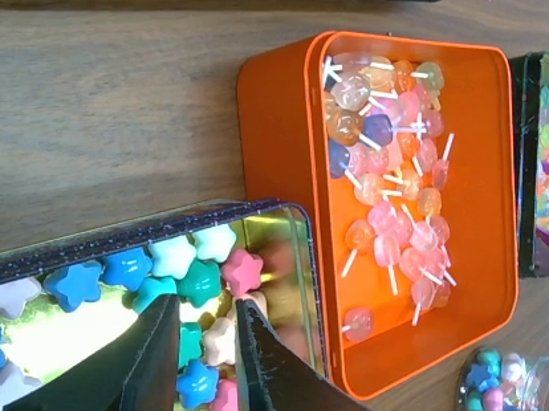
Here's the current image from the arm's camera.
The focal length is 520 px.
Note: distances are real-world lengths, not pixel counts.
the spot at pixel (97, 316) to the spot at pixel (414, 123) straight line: 0.250 m
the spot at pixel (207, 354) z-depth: 0.246 m
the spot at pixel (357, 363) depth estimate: 0.306 m
